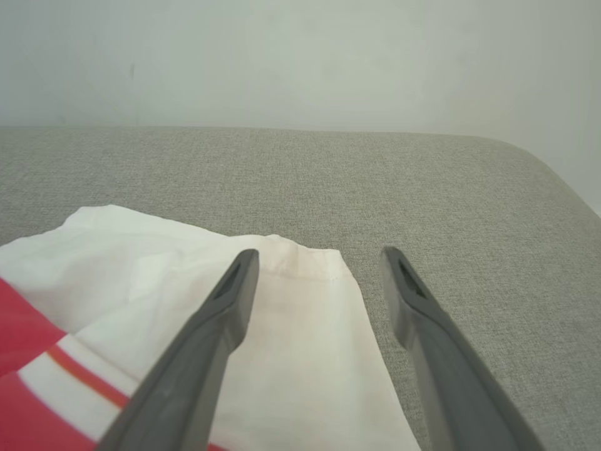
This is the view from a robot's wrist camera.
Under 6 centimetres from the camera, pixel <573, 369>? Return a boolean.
false
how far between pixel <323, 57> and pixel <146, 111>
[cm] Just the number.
25.2
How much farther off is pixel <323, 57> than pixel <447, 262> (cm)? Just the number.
22.2
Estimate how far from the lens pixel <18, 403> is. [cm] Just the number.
8.9
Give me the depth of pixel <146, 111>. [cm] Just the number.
45.3
